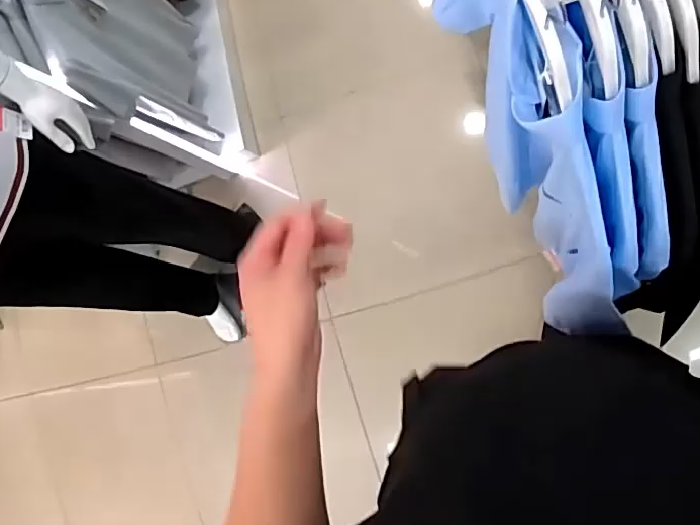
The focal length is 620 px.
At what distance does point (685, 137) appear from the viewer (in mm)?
492

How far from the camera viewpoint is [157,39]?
4.805ft

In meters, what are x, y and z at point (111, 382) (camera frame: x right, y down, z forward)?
(-0.776, 0.402, 1.898)

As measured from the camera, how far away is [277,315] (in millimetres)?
481

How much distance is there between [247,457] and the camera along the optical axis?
0.478m

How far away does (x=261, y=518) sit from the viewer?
0.468 m

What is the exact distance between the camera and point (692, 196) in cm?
51.0

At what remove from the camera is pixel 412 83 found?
5.821ft

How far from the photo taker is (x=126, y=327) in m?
1.900

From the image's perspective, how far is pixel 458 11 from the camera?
822 millimetres
